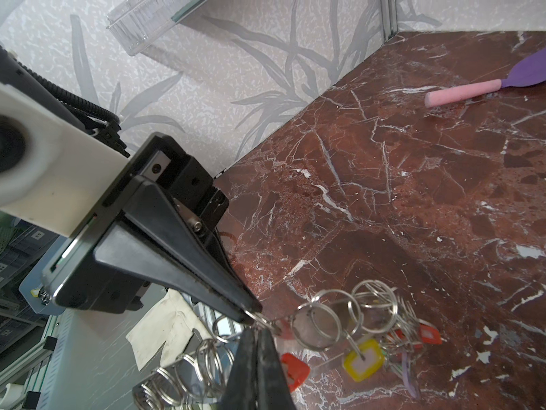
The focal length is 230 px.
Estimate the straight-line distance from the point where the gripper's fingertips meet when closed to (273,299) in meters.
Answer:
0.30

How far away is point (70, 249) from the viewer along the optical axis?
0.366 ft

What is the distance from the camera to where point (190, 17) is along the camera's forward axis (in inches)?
21.20

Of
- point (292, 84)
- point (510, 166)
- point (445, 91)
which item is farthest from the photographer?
point (292, 84)

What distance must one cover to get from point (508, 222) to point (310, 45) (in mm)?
618

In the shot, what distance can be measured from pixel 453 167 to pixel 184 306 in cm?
50.6

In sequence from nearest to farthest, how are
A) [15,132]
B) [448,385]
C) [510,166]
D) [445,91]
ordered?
[15,132] < [448,385] < [510,166] < [445,91]

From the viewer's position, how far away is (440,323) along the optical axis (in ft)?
0.90

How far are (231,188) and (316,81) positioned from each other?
43.0 centimetres

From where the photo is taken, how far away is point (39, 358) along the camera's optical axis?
0.53 m

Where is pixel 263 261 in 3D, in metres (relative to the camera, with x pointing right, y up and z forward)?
(-0.020, -0.099, 0.427)

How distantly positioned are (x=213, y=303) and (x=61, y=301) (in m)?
0.08

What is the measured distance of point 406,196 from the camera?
1.261ft

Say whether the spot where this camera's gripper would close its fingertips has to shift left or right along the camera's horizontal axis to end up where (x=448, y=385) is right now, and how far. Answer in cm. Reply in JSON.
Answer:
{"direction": "right", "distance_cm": 18.2}

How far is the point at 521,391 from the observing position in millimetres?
225

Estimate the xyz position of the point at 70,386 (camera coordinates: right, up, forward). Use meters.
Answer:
(-0.426, -0.356, 0.445)

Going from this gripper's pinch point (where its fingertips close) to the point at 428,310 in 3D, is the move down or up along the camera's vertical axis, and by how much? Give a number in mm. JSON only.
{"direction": "down", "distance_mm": 65}

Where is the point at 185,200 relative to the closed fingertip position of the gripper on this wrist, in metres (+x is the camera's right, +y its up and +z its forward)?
(-0.051, 0.054, 0.060)

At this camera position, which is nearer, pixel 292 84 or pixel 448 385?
pixel 448 385

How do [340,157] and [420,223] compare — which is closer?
[420,223]

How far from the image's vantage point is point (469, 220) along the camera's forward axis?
1.072 feet

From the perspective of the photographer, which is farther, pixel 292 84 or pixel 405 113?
pixel 292 84

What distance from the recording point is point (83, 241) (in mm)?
111

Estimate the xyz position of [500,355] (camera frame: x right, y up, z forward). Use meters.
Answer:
(0.219, -0.136, 0.243)

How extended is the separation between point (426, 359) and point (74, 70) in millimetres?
802

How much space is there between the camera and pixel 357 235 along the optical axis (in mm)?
380

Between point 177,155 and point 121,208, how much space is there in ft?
0.16
